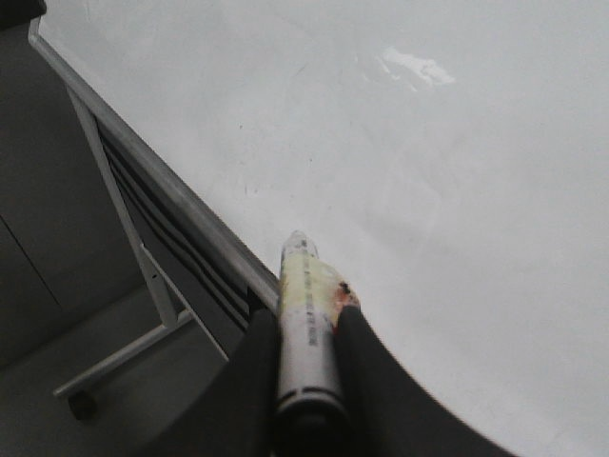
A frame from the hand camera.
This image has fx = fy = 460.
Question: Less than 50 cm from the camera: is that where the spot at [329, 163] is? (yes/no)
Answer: yes

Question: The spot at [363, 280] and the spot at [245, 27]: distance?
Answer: 20.0 cm

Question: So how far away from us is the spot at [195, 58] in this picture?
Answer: 37.5 cm

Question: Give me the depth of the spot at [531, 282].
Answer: 21.2 cm

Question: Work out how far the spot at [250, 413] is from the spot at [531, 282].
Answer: 17.9 cm

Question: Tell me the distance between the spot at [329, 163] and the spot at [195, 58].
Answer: 16.4 cm

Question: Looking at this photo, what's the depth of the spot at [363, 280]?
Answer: 27.2 cm

